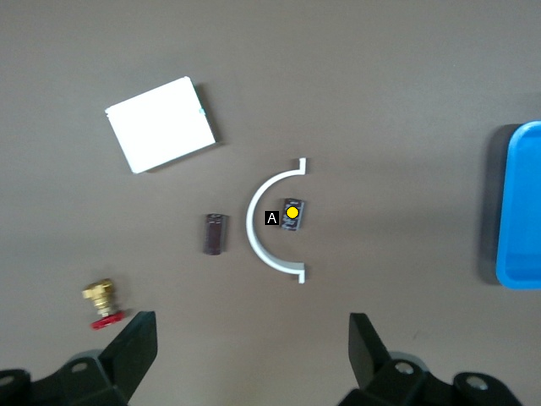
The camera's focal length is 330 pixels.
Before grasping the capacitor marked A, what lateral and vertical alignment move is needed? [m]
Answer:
0.039 m right; 0.023 m up
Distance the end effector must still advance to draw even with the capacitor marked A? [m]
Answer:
0.346 m
